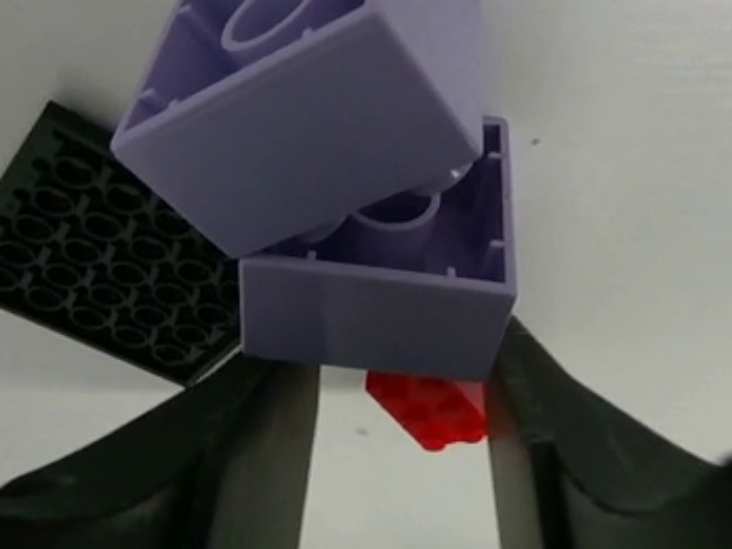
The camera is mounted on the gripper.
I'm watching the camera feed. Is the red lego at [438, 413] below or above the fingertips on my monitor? Below.
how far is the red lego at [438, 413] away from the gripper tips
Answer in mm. 17 millimeters.
